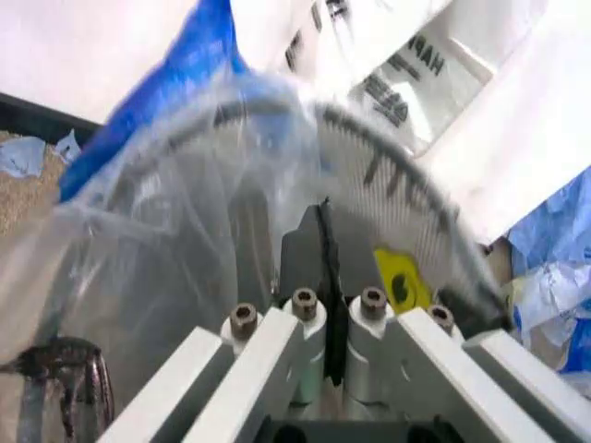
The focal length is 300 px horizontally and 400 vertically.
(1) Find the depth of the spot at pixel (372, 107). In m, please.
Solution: 0.436
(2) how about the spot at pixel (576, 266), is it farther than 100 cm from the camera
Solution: No.
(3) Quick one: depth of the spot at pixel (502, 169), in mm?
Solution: 571
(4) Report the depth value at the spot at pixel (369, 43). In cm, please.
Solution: 32.6
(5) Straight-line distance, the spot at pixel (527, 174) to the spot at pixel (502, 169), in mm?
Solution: 61
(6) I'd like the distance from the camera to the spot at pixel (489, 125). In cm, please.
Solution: 49.9
